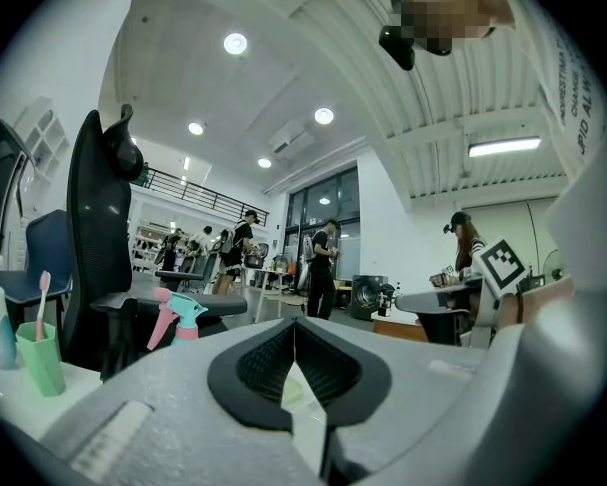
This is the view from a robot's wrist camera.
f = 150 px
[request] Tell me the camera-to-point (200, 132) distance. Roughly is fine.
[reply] 3.6 meters
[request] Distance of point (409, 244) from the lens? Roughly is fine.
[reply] 2.9 meters
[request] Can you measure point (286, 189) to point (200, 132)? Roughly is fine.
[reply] 3.8 meters
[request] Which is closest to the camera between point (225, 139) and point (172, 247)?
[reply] Point (172, 247)
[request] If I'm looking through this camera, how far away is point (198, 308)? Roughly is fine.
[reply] 0.2 meters
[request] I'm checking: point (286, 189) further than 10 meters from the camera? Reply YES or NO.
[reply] NO
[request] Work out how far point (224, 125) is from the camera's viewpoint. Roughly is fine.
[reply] 3.8 meters
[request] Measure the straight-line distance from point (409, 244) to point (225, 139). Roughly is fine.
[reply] 6.3 meters
